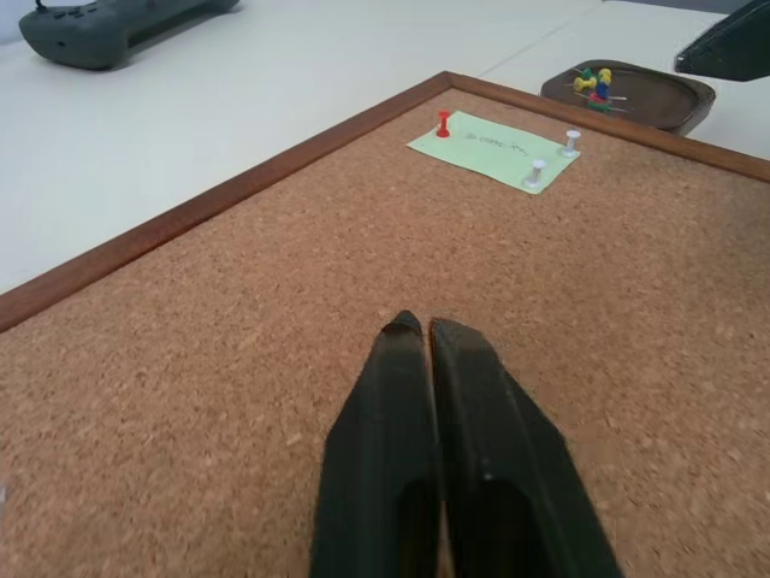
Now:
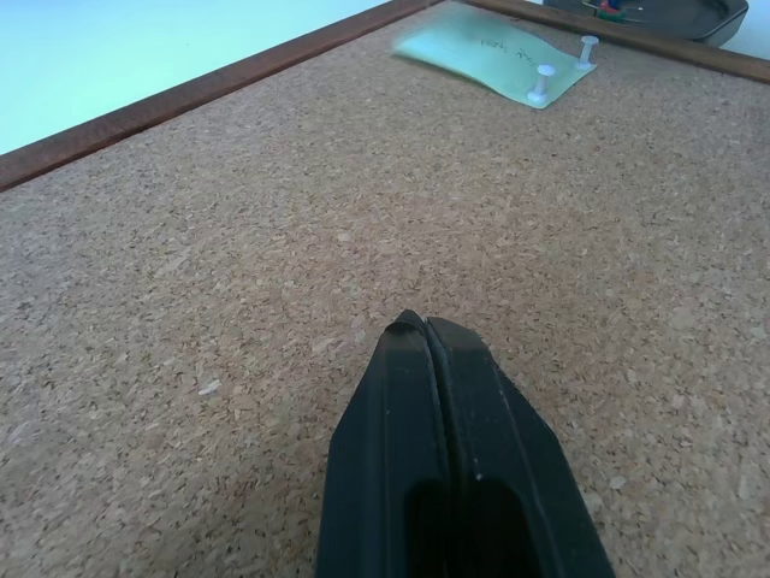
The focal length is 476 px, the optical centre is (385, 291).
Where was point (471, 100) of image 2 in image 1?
[477, 187]
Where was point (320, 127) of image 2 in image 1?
[355, 214]
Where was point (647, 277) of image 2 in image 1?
[623, 342]
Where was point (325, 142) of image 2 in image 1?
[360, 228]
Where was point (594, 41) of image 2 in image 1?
[577, 135]
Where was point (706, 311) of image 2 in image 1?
[669, 369]
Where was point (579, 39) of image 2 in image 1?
[565, 131]
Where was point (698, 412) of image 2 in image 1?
[662, 450]
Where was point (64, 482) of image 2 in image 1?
[194, 512]
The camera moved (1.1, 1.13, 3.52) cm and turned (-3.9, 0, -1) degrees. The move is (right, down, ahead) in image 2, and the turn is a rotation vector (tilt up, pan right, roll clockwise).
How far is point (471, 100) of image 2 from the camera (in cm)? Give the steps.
In image 1: (477, 187)
Lens distortion: small
Without the rotation = (477, 187) rotated by (3.9, 0, 1) degrees = (481, 154)
Disparity in y = 154 - 100 = 54 px
Pixels from centre = 154 - 291 = -137 px
Depth = (focal length · move down - pixels from centre · move ahead) / disparity = (476 · 1.13 - (-137) · 3.52) / 54 = (537.88 - (-482.24)) / 54 = 1020.12 / 54 = 18.9 cm
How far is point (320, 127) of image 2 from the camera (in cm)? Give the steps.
In image 1: (355, 214)
Lens distortion: small
Without the rotation = (355, 214) rotated by (3.9, 0, 1) degrees = (356, 180)
Disparity in y = 180 - 127 = 53 px
Pixels from centre = 180 - 291 = -111 px
Depth = (focal length · move down - pixels from centre · move ahead) / disparity = (476 · 1.13 - (-111) · 3.52) / 53 = (537.88 - (-390.72)) / 53 = 928.6 / 53 = 17.5 cm
